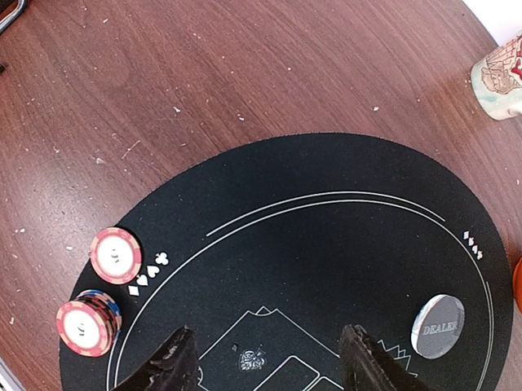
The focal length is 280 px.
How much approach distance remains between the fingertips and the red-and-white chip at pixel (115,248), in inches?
Close to 3.0 inches.
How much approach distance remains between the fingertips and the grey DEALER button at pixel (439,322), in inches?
Close to 2.8 inches.
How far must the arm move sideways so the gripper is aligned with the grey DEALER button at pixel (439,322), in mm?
Probably 153 millimeters right.
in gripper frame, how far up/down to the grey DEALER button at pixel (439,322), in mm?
It's 95 millimeters down in the gripper's frame.
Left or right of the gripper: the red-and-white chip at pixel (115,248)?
It's left for the red-and-white chip at pixel (115,248).
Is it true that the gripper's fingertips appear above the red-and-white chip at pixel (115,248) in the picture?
No.
